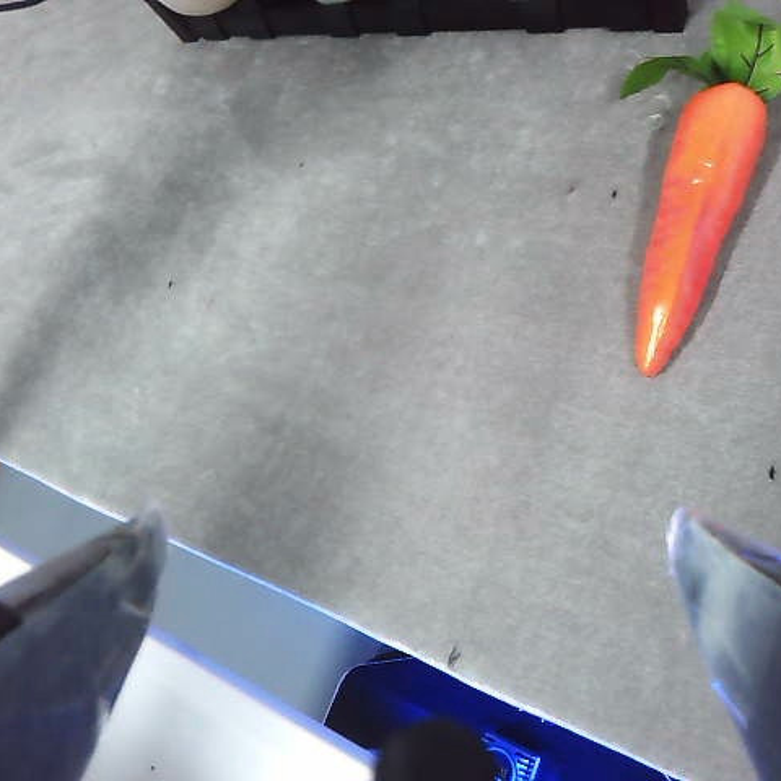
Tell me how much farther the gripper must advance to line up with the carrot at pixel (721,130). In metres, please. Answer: 0.240 metres
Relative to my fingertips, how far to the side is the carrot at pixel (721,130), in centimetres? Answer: 13.6 centimetres to the right
